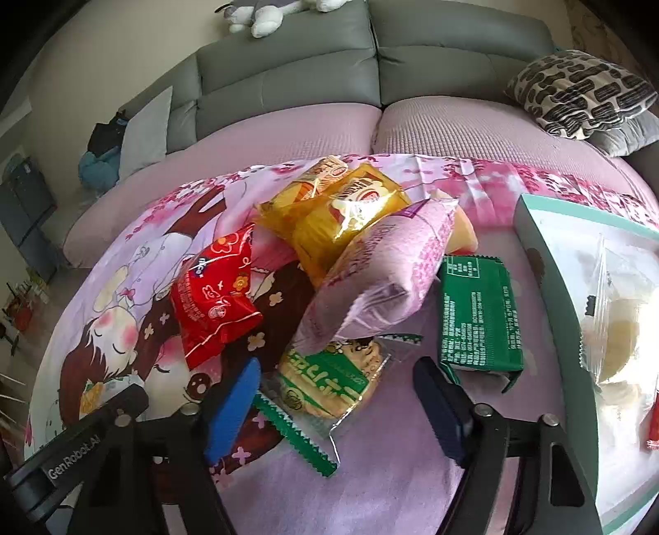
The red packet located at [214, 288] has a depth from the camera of 131 mm.
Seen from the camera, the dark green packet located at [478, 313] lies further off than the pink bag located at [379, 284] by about 31 mm.
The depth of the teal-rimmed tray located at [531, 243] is 132 mm.
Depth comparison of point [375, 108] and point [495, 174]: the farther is point [375, 108].
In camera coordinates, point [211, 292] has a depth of 127 mm.
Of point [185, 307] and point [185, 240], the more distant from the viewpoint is point [185, 240].
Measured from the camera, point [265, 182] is 271 mm away.
